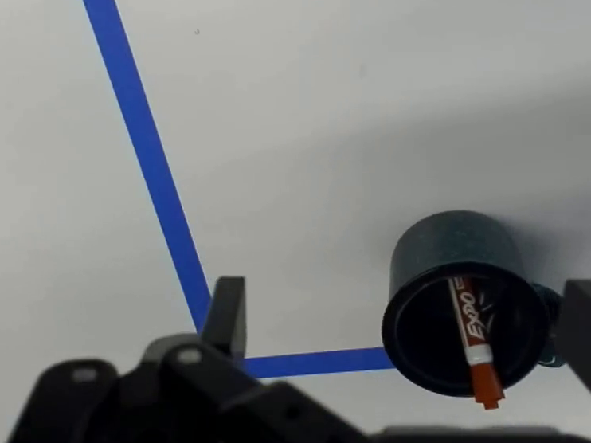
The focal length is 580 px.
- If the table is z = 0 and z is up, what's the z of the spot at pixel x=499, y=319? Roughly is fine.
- 6 cm.
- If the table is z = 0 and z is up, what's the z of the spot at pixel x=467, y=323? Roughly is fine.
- 8 cm.
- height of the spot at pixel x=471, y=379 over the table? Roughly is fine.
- 9 cm.
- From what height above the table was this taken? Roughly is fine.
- 41 cm.
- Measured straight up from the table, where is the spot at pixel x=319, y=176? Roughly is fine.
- 0 cm.
